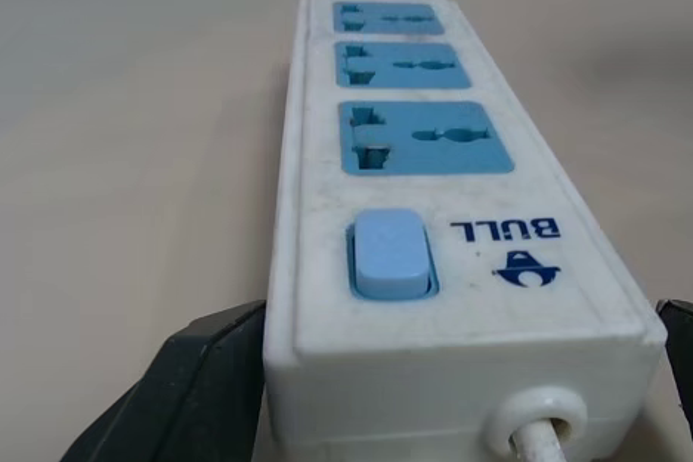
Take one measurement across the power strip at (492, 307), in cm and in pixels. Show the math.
True size ≈ 5.7 cm
Opposite edges: (269, 289), (661, 321)
Size in pixels = √((661 - 269)² + (321 - 289)²) = 393 px
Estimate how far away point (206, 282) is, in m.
0.128
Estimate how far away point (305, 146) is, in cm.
11.4
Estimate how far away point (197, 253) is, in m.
0.136
